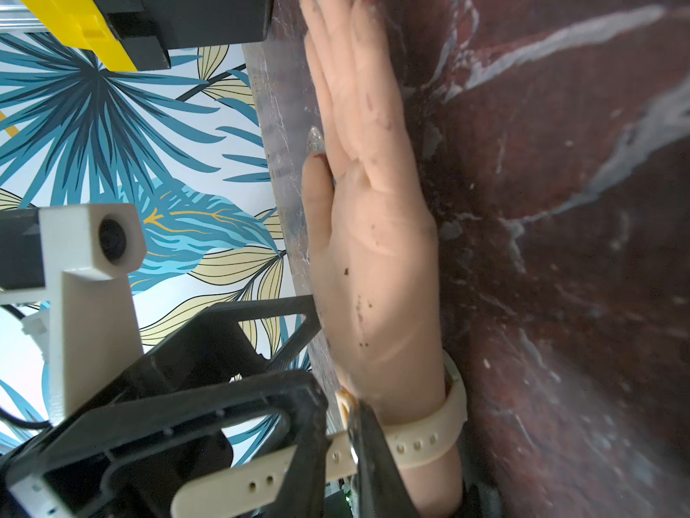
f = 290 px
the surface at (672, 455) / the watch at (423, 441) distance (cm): 6.0
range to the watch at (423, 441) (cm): 10.2
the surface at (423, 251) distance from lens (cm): 9.3
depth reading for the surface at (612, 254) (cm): 6.4
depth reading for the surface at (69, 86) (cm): 50.0
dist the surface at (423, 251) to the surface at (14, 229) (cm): 15.9
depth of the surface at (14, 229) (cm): 11.3
